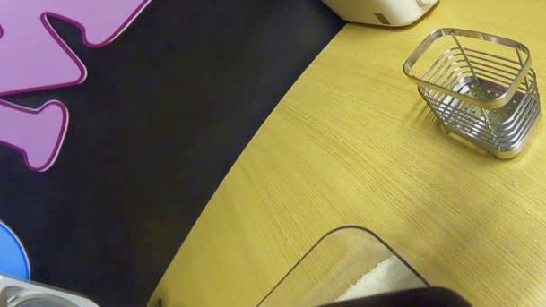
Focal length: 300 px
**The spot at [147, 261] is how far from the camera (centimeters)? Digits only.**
57.2

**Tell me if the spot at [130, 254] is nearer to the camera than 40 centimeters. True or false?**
false

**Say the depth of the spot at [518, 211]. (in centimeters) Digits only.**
18.9

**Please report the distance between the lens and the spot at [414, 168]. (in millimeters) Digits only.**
304

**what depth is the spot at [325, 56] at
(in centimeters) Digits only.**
55.4

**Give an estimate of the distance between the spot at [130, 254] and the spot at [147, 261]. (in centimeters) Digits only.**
5.8

